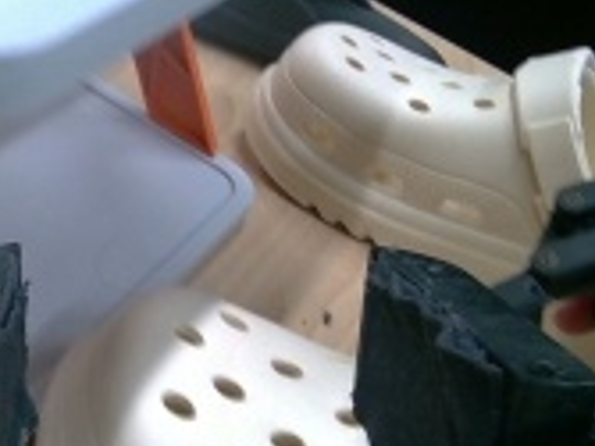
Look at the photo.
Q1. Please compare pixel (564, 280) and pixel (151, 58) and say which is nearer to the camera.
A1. That's pixel (564, 280).

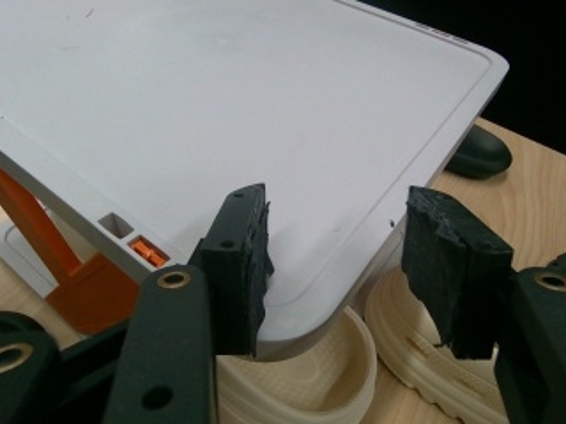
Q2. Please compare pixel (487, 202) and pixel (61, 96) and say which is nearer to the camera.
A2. That's pixel (61, 96).

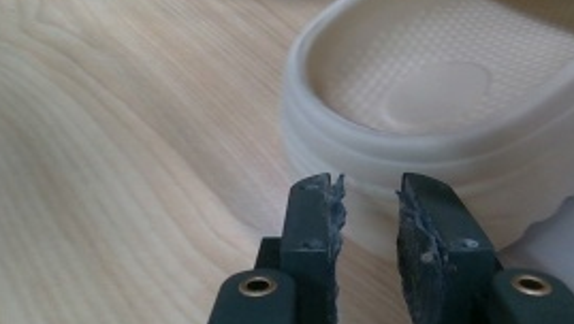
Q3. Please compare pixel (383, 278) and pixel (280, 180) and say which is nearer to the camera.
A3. That's pixel (383, 278).

